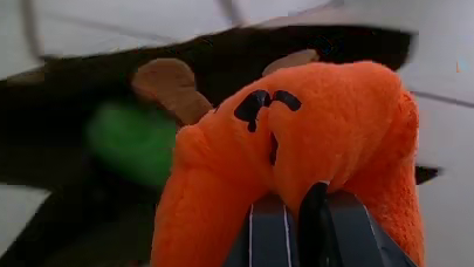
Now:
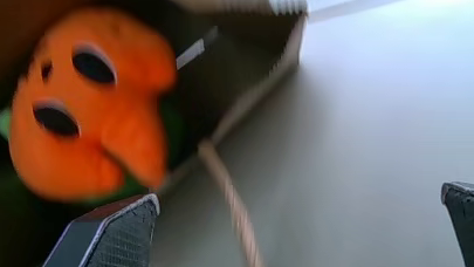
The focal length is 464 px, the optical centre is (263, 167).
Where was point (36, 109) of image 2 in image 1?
moved
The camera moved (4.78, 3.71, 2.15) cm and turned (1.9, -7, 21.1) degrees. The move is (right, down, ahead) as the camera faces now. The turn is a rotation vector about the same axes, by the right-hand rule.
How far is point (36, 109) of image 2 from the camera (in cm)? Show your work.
In image 1: it moved, so can't triangulate
Estimated depth ≈ 20.0 cm
